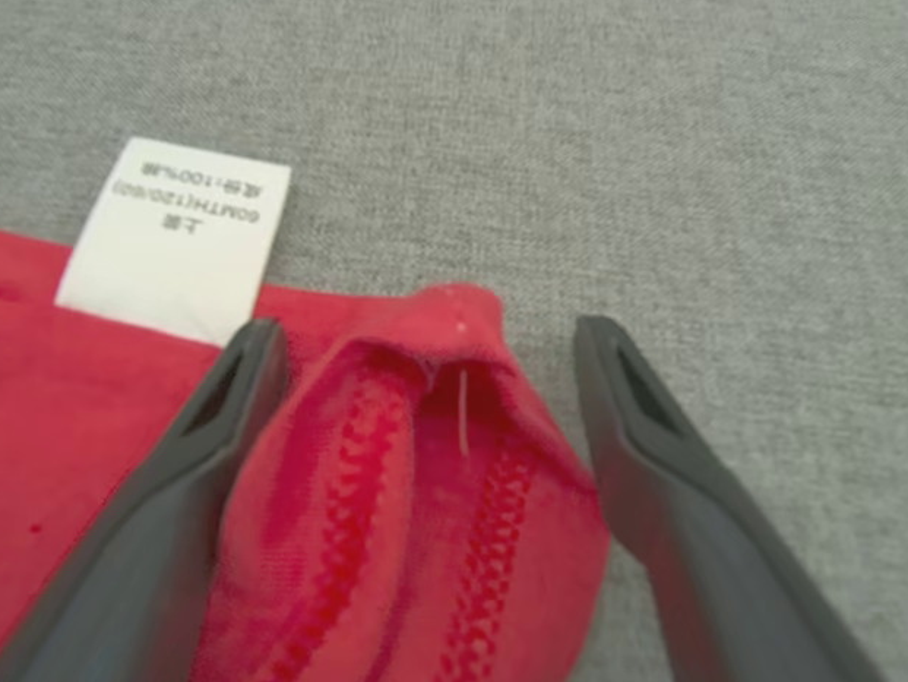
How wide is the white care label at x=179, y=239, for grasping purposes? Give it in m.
about 0.028 m
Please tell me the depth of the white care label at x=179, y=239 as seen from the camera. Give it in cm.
about 10.8 cm
